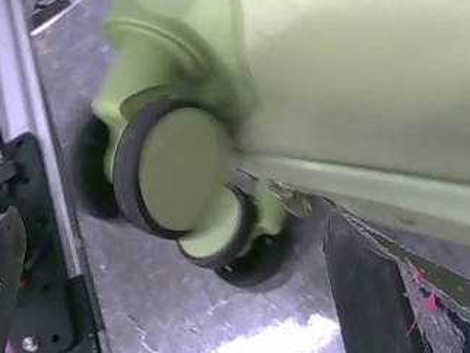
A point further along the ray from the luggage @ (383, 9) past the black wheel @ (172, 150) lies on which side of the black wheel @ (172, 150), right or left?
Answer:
Left.
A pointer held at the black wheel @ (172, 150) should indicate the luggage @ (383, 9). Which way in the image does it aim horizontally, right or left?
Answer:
Right.
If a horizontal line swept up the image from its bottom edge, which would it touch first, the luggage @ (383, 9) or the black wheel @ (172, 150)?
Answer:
The black wheel.
